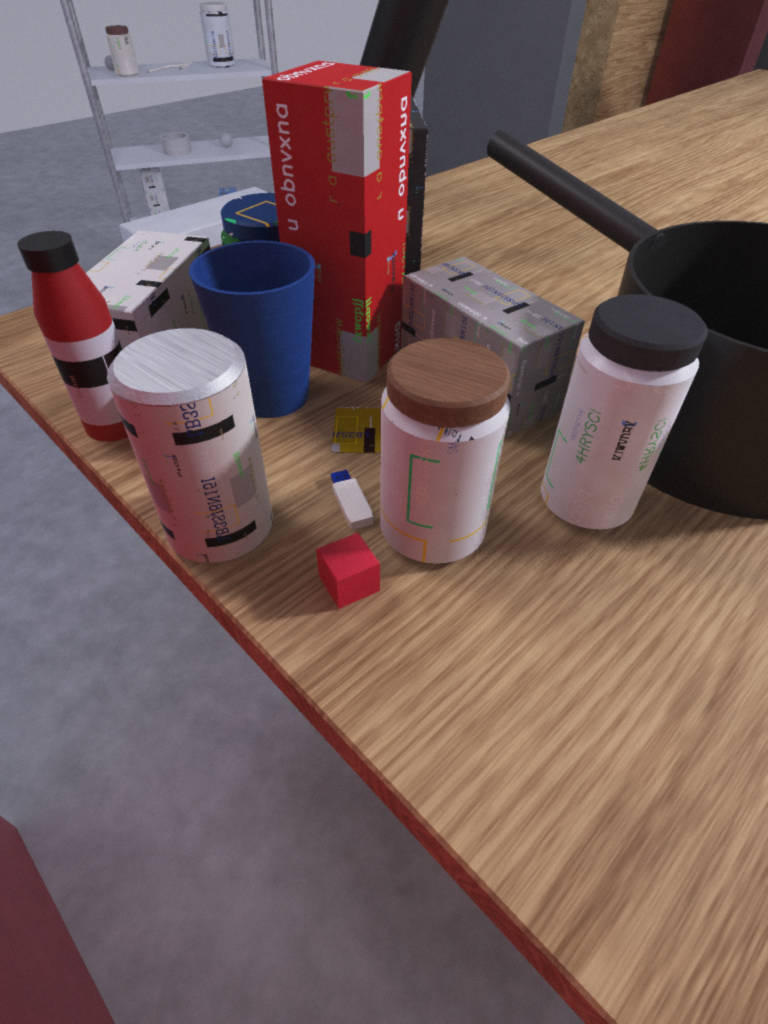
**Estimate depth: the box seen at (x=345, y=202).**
It's 39.8 cm away.

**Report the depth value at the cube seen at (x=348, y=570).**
Somewhere near 32.4 cm.

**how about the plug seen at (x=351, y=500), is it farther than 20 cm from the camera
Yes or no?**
Yes.

